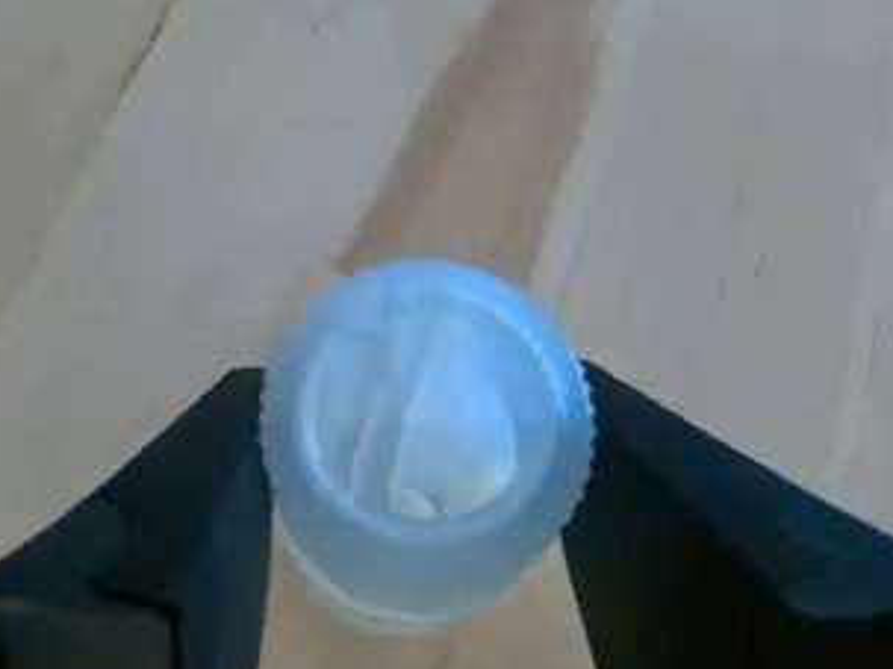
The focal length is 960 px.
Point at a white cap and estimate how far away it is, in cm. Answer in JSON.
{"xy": [428, 414], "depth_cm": 8.6}
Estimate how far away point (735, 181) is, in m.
0.161
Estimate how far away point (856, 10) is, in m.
0.172
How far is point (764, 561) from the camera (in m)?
0.063
